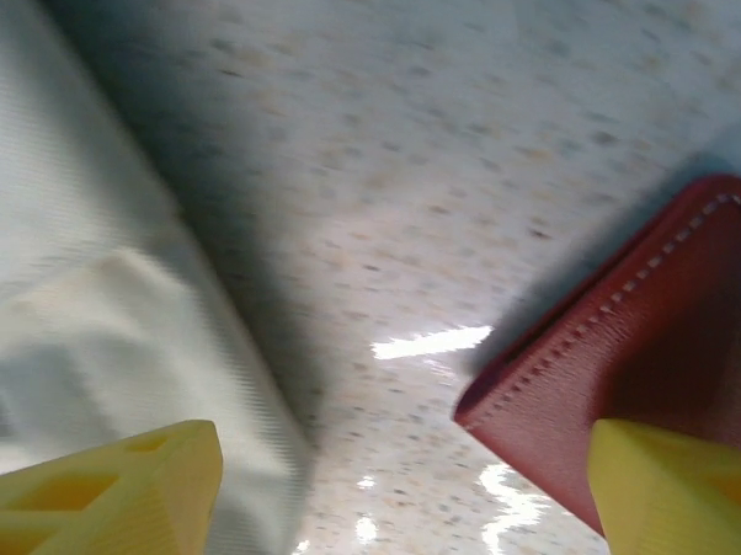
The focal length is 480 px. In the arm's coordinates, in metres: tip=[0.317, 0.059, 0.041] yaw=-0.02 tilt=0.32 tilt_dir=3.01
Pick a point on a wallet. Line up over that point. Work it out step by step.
Wallet: at (668, 340)
Where the gripper would land: (443, 350)
Offset right in the image ~ 0.047 m
Offset up in the image ~ 0.018 m
Image right, in the arm's axes = (cos(yaw), sin(yaw)) = (cos(-0.02), sin(-0.02)) = (1.000, -0.020)
Image up, in the arm's axes = (-sin(yaw), cos(yaw)) = (0.020, 1.000)
Move = offset right * image right + offset up * image up = 0.047 * (1.000, -0.020) + 0.018 * (0.020, 1.000) = (0.047, 0.017) m
Goal = tip + move = (0.317, 0.059) + (0.047, 0.017) = (0.364, 0.076) m
Distance to move = sqrt(0.047**2 + 0.017**2) = 0.050 m
Lined up before the move (within 0.02 m)? 0.050 >= 0.02, so no
